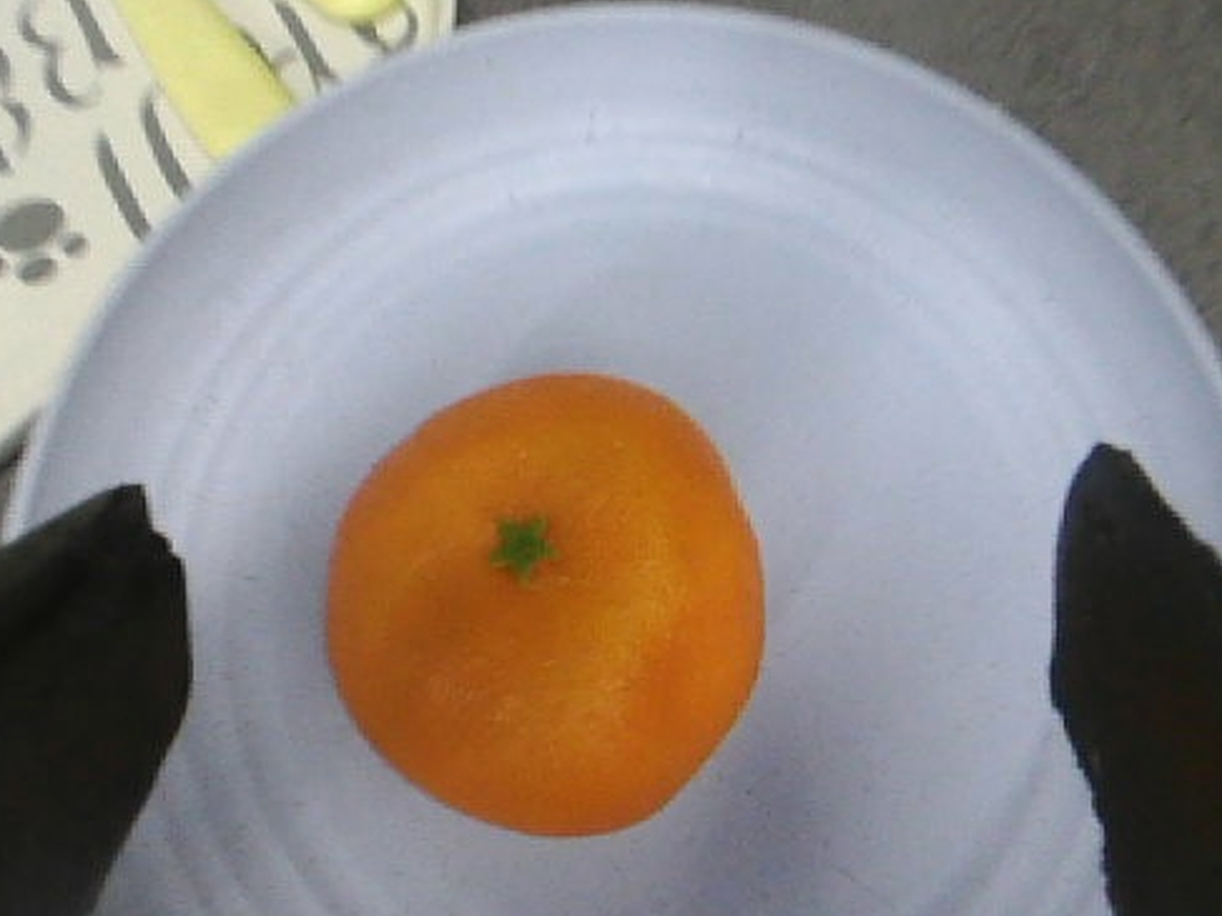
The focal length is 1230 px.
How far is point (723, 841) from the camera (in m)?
0.225
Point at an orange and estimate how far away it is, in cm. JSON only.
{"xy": [545, 593], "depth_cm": 18.1}
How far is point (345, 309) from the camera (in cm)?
25.3
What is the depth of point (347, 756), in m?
0.227
